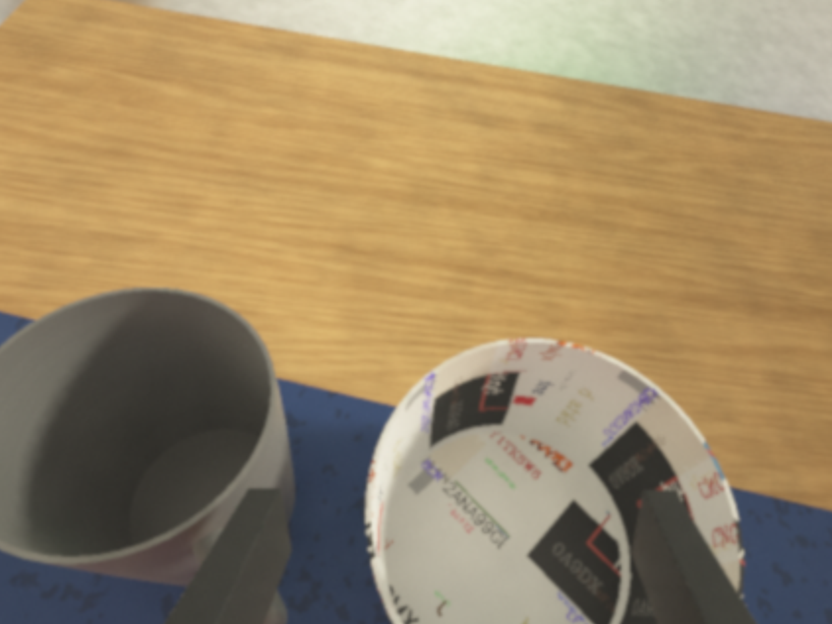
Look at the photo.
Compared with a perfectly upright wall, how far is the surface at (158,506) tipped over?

90°.

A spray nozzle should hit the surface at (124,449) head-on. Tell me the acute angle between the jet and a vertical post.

86°.

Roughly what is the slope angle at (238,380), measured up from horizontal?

86°.

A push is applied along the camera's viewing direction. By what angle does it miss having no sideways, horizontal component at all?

34°.

